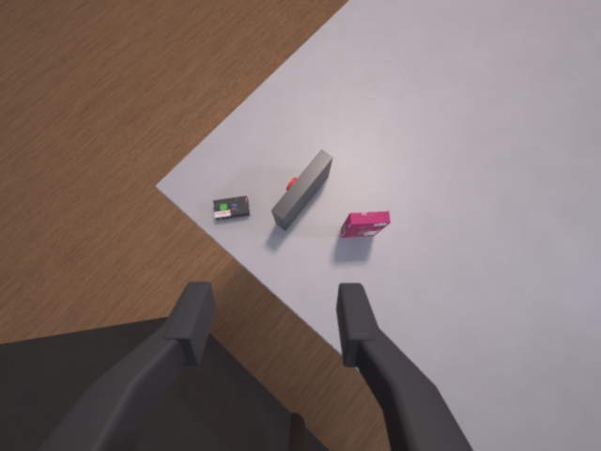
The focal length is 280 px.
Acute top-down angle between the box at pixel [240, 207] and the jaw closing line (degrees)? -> 9
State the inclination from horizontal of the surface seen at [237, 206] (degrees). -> 0
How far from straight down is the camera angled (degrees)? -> 14
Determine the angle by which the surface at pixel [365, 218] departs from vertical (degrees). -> 88
